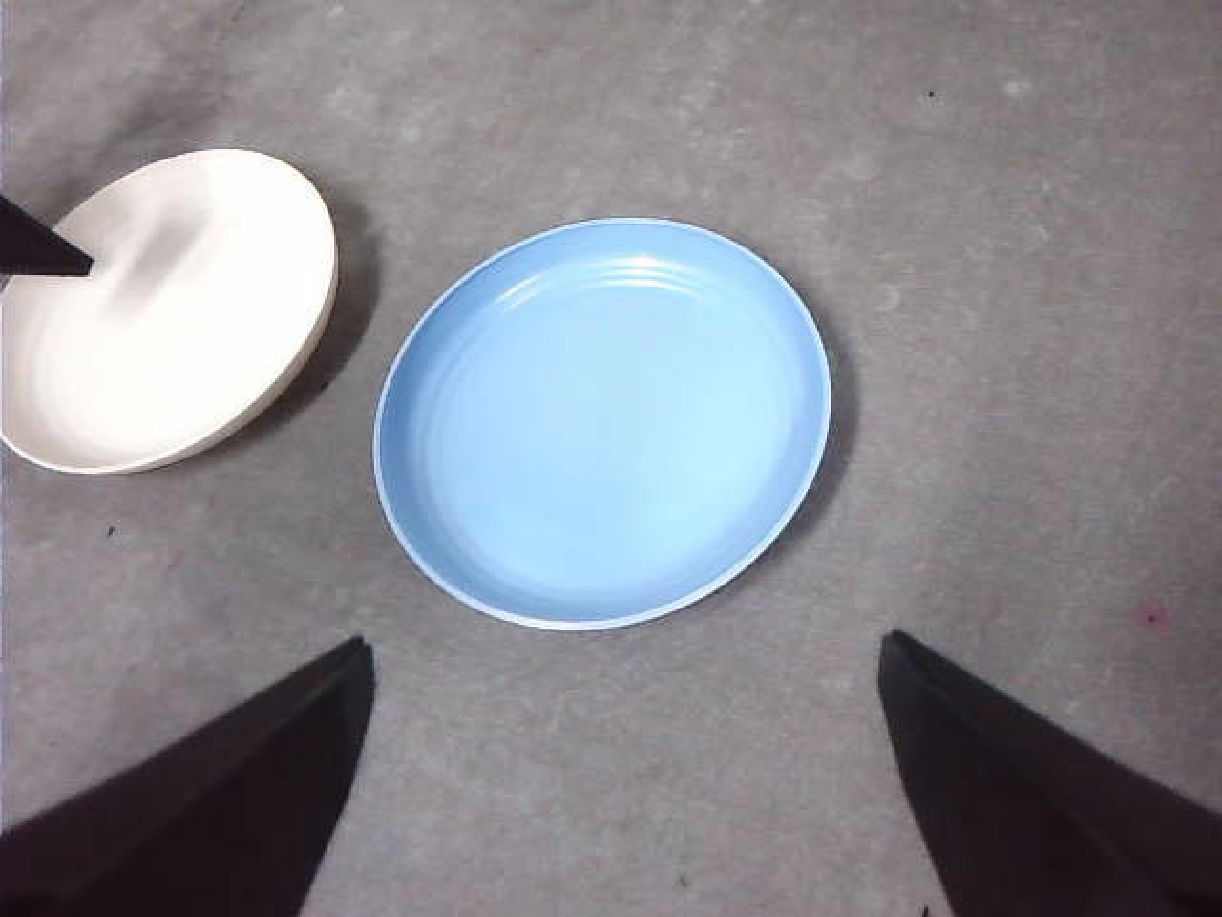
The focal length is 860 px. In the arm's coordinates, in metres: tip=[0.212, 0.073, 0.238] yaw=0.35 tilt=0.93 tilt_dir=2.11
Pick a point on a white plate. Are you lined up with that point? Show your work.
White plate: pixel (174, 316)
Spot straight below the gripper: (774, 843)
Error right in the image ≈ -0.287 m
Error up in the image ≈ 0.254 m
Image right, in the arm's axes = (cos(yaw), sin(yaw)) = (cos(0.35), sin(0.35)) = (0.939, 0.343)
Image up, in the arm's axes = (-sin(yaw), cos(yaw)) = (-0.343, 0.939)
Move = error right · image right + error up · image up = -0.287 · (0.939, 0.343) + 0.254 · (-0.343, 0.939) = (-0.357, 0.140) m
Goal = tip + move = (0.212, 0.073) + (-0.357, 0.140) = (-0.145, 0.213) m
Distance to move = √((-0.357)² + 0.140²) = 0.383 m
Lined up (within 0.02 m)? 0.383 ≥ 0.02, so no
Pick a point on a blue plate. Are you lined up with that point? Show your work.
Blue plate: pixel (602, 423)
Spot straight below the gripper: (774, 843)
Error right in the image ≈ -0.061 m
Error up in the image ≈ 0.172 m
Image right, in the arm's axes = (cos(yaw), sin(yaw)) = (cos(0.35), sin(0.35)) = (0.939, 0.343)
Image up, in the arm's axes = (-sin(yaw), cos(yaw)) = (-0.343, 0.939)
Move = error right · image right + error up · image up = -0.061 · (0.939, 0.343) + 0.172 · (-0.343, 0.939) = (-0.116, 0.141) m
Goal = tip + move = (0.212, 0.073) + (-0.116, 0.141) = (0.096, 0.214) m
Distance to move = √((-0.116)² + 0.141²) = 0.183 m
Lined up (within 0.02 m)? 0.183 ≥ 0.02, so no
